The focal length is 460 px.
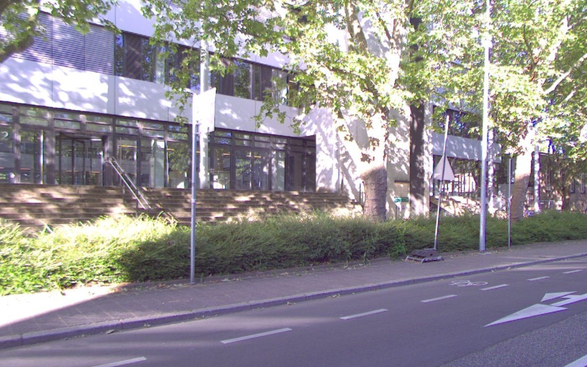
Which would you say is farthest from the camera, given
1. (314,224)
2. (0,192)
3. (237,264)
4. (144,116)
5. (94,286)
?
(144,116)

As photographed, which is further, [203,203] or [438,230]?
[203,203]

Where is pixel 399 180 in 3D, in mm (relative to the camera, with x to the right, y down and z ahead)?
(5855, -135, 25288)

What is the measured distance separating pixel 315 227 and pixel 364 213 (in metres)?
2.76

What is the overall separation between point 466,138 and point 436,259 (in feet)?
91.8

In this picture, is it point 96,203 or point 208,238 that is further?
point 96,203

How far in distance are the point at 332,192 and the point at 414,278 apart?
13375 mm

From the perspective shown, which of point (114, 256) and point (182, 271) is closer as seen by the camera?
point (114, 256)

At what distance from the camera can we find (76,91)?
1983cm

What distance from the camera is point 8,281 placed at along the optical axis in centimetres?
708

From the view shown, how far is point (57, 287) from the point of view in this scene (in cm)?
750

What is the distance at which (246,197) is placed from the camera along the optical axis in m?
19.3

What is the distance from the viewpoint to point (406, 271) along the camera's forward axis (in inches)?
424

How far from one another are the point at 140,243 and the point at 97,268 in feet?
3.23

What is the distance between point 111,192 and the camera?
16011mm

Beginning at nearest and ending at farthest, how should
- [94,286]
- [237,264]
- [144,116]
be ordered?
[94,286]
[237,264]
[144,116]

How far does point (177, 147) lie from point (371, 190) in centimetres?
2471

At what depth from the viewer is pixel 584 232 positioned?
20974mm

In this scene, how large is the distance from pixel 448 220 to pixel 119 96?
15.0 m

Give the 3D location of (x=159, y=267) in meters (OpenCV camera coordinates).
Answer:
(-2.50, 1.52, 8.61)

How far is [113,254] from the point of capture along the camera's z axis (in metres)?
8.19

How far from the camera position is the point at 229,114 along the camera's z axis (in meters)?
24.4

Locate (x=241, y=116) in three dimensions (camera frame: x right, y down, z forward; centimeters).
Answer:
(-279, -345, 2476)
